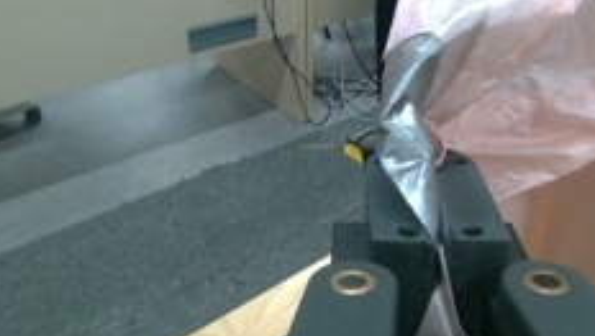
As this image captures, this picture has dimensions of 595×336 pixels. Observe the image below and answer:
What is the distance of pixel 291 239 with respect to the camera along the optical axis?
56.10 inches

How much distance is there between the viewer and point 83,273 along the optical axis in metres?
1.34

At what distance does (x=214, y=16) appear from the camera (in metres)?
1.52

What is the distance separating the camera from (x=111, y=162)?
5.623 feet

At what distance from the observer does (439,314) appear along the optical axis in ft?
0.27

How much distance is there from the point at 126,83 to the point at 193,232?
90.7 cm

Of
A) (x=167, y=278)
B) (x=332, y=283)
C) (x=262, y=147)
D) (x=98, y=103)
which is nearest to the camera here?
(x=332, y=283)

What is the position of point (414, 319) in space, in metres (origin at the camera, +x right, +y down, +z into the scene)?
(0.018, 0.023, 0.083)

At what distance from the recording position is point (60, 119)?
6.284 feet

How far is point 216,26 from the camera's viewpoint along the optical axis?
1543 millimetres

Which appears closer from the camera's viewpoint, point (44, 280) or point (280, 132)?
point (44, 280)

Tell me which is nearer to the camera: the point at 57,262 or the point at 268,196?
the point at 57,262

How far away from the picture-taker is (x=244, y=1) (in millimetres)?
1553

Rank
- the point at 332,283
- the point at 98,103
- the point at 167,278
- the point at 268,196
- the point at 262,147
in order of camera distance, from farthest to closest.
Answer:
the point at 98,103, the point at 262,147, the point at 268,196, the point at 167,278, the point at 332,283

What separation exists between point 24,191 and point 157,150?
14.67 inches

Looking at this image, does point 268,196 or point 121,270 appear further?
point 268,196

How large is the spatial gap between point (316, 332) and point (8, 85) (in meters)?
1.44

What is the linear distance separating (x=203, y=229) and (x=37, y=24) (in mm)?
606

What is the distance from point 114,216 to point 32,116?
606 mm

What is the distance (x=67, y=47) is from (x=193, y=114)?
2.081 ft

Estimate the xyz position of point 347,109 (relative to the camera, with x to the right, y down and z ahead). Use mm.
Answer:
(183, -210, 1977)

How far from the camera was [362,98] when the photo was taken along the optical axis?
204.9 centimetres

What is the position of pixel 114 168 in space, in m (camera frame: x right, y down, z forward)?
(-0.527, 0.000, 1.690)
